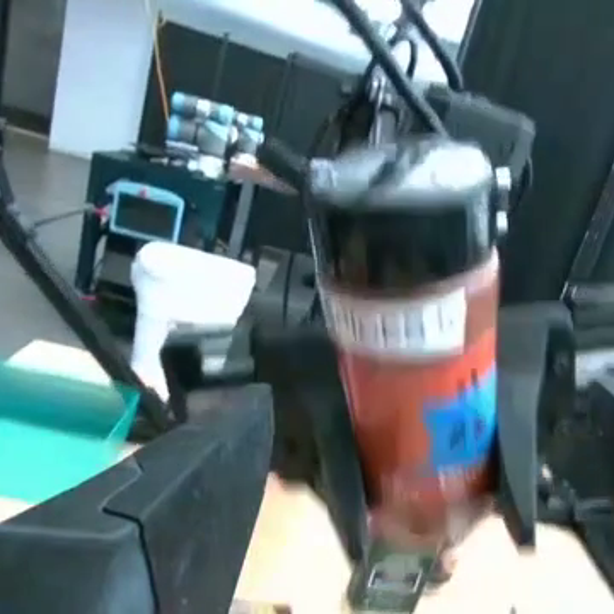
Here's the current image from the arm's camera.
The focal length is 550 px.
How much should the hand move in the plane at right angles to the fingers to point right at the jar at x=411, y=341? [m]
Left 0.001 metres, up 0.003 metres.
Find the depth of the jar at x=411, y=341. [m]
Around 0.129 metres.
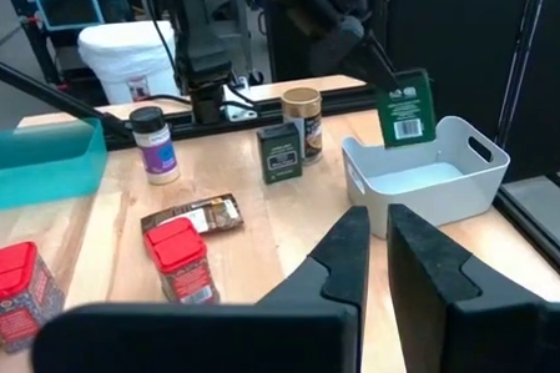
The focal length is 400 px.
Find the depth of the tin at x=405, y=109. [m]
Around 0.444 metres.
